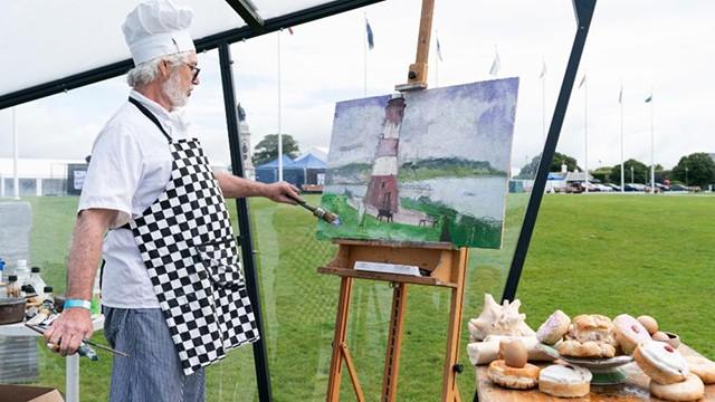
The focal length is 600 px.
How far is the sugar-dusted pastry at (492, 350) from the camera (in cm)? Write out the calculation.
Endpoints: (467, 355), (556, 350)
Actual size: about 22.2 cm
Apparent size = sqrt((556 - 467)^2 + (355 - 350)^2) = 89 px
Depth = focal length * actual size / apparent size = 600 * 22.2 / 89 = 149.7 cm
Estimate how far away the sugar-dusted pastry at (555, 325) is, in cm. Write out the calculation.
Endpoints: (567, 314), (541, 342)
Actual size: about 8.9 cm
Apparent size = sqrt((567 - 541)^2 + (342 - 314)^2) = 38 px
Depth = focal length * actual size / apparent size = 600 * 8.9 / 38 = 140.5 cm
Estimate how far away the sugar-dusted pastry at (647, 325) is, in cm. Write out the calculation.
Endpoints: (641, 315), (656, 332)
Actual size: about 5.7 cm
Apparent size = sqrt((656 - 641)^2 + (332 - 315)^2) = 23 px
Depth = focal length * actual size / apparent size = 600 * 5.7 / 23 = 148.7 cm
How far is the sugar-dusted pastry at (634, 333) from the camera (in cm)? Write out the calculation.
Endpoints: (616, 316), (637, 345)
Actual size: about 7.9 cm
Apparent size = sqrt((637 - 616)^2 + (345 - 316)^2) = 36 px
Depth = focal length * actual size / apparent size = 600 * 7.9 / 36 = 131.7 cm
